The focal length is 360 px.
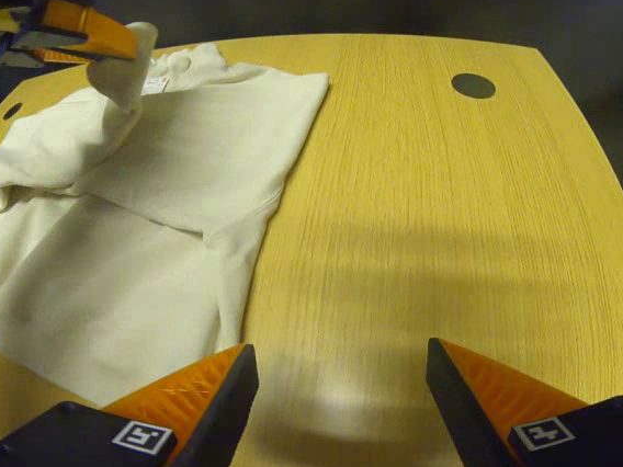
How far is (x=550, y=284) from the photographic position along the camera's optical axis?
0.226m

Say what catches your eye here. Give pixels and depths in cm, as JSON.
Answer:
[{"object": "cream sweatshirt", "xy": [123, 223], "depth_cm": 29.8}, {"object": "wooden table", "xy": [430, 234], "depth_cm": 26.7}]

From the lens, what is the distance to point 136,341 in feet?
0.782

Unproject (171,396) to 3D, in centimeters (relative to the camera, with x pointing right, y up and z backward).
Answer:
(-5.1, -6.7, -10.6)

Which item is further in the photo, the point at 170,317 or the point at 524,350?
the point at 170,317

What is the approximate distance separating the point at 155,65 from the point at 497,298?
23.09 inches

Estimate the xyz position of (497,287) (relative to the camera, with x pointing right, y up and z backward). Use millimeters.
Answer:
(137, -49, -234)

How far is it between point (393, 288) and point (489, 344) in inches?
3.35

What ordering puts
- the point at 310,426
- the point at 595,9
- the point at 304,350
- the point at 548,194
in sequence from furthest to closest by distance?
the point at 595,9 → the point at 548,194 → the point at 304,350 → the point at 310,426

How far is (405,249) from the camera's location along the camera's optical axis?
263 mm

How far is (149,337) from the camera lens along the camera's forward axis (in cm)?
24.0

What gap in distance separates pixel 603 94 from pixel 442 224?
21.62 inches

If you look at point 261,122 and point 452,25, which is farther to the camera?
point 452,25

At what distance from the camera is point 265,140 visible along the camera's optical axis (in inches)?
13.06

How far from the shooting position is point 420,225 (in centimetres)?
27.3

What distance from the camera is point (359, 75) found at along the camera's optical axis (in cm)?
40.0

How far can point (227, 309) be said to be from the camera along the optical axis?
0.240 m

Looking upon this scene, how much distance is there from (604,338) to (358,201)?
0.815 ft
